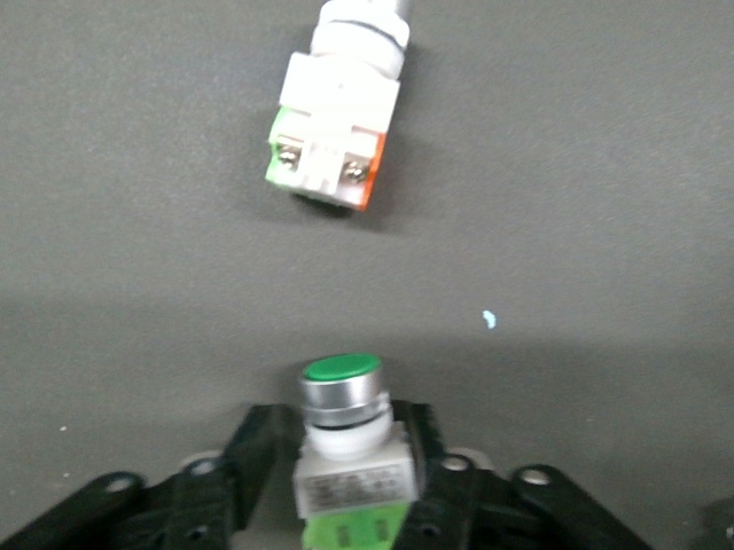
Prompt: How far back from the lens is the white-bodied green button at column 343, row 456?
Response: Roughly 13.3 cm

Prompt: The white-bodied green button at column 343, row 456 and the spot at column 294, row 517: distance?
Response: Roughly 5.3 cm

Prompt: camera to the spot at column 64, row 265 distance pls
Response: Roughly 15.6 cm

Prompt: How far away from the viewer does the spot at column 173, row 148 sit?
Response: Roughly 15.3 cm

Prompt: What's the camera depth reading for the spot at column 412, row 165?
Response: Roughly 15.6 cm

